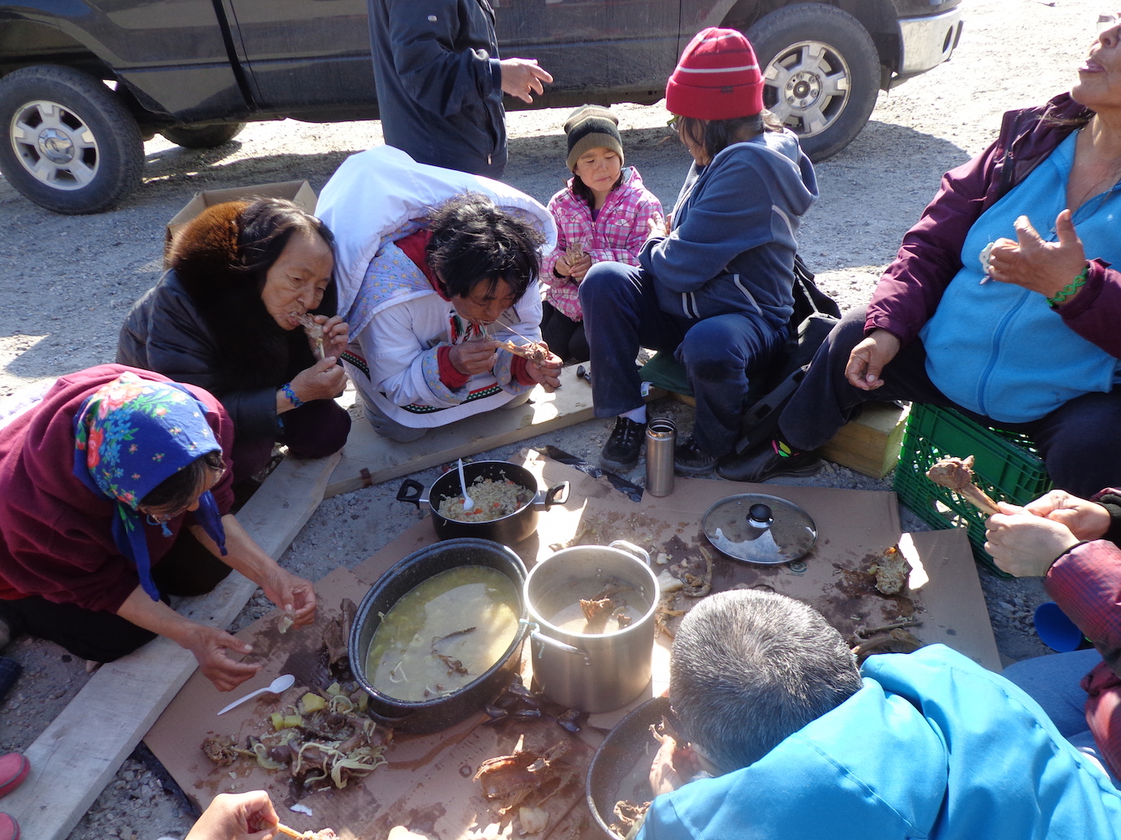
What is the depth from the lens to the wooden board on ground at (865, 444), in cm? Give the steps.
Edge pixels: (820, 447), (895, 466)
True size across the line of sight ≈ 30.1 cm
Size in pixels = √((895 - 820)² + (466 - 447)²) = 77 px
Focal length ≈ 730 px
Distance = focal length · true size / size in pixels = 730 · 30.1 / 77 = 285.4 cm
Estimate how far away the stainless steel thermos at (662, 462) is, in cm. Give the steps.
Edge pixels: (662, 418), (659, 496)
True size across the line of sight ≈ 29.7 cm
Size in pixels = √((662 - 659)² + (496 - 418)²) = 78 px
Distance = focal length · true size / size in pixels = 730 · 29.7 / 78 = 278.0 cm
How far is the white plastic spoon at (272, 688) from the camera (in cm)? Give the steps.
Edge pixels: (220, 715), (294, 676)
True size across the line of sight ≈ 24.3 cm
Size in pixels = √((294 - 220)² + (715 - 676)²) = 84 px
Distance = focal length · true size / size in pixels = 730 · 24.3 / 84 = 211.2 cm
